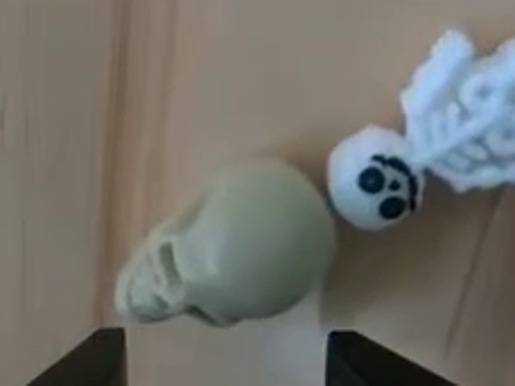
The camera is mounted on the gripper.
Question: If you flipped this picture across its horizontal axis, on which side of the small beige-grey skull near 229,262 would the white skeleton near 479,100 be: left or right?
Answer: Right.

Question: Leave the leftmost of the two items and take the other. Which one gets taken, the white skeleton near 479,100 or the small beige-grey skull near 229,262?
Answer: The white skeleton.

